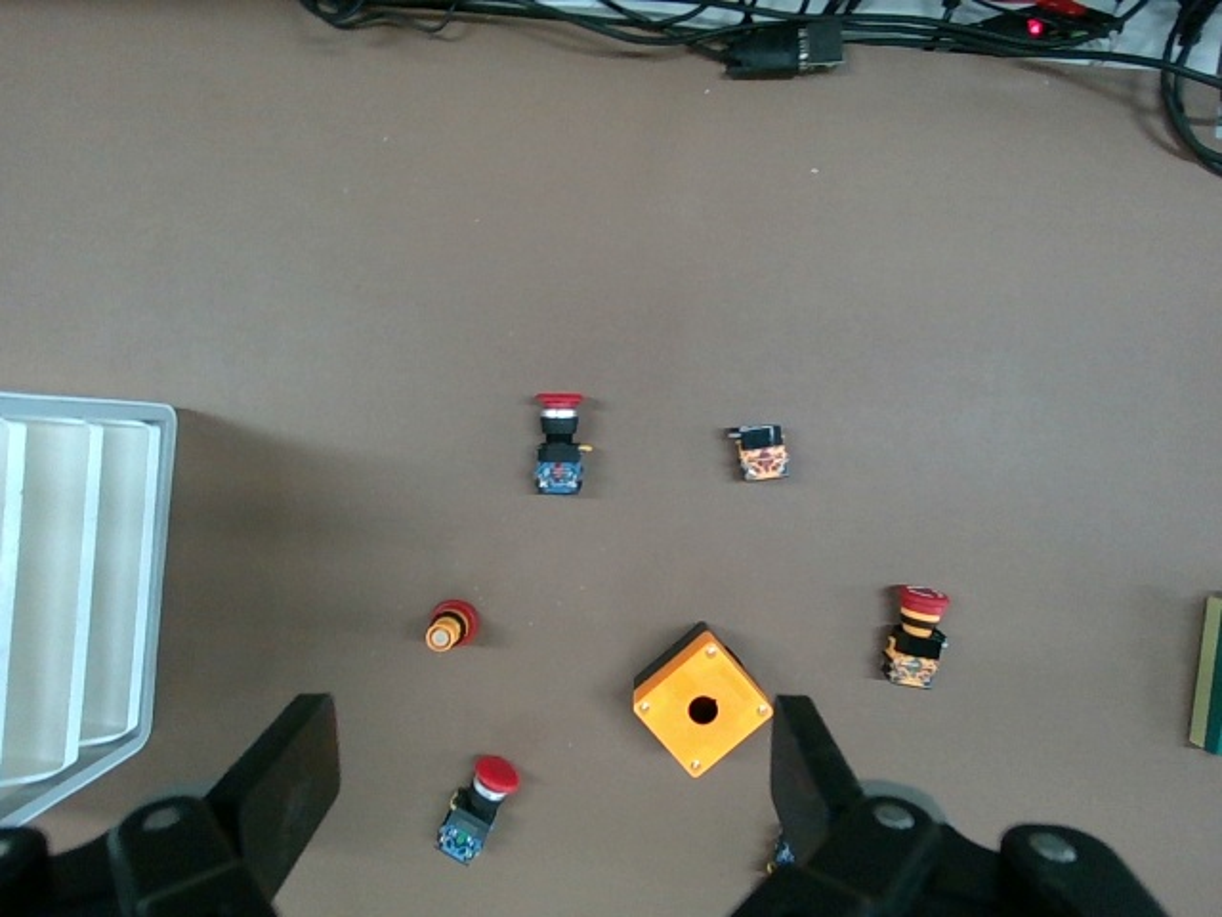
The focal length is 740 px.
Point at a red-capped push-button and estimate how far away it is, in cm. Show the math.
Position in the image: (474, 807)
Edges: (449, 855), (504, 759)
Apparent span = sqrt((504 - 449)^2 + (855 - 759)^2) = 111 px
Real span: about 8.4 cm
Distance from the camera = focal length * real span / apparent span = 740 * 8.4 / 111 = 56.0 cm
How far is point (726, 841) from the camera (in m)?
0.608
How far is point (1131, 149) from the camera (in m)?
0.574
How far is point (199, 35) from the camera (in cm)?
58.6
